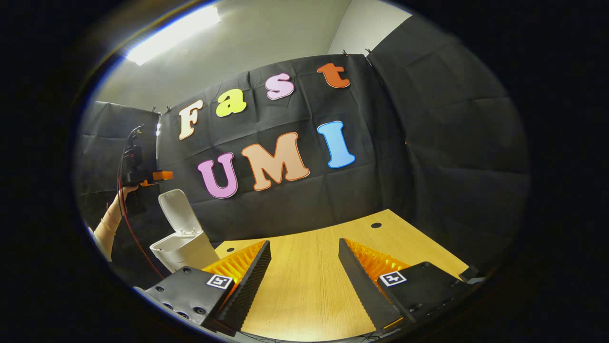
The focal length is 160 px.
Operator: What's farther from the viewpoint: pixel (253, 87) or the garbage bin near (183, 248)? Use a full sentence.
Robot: As for pixel (253, 87) and the garbage bin near (183, 248), the farther away is pixel (253, 87).
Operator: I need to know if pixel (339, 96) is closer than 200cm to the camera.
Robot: Yep
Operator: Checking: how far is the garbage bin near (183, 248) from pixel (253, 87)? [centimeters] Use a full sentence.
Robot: As the crow flies, the garbage bin near (183, 248) to pixel (253, 87) is 113.4cm.
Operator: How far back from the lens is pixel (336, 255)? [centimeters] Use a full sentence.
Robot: Along the camera's viewing axis, pixel (336, 255) is 58.3cm out.
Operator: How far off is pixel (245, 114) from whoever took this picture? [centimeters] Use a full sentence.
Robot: Along the camera's viewing axis, pixel (245, 114) is 88.1cm out.
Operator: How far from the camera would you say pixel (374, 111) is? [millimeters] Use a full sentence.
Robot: The camera sees pixel (374, 111) at a depth of 859mm.
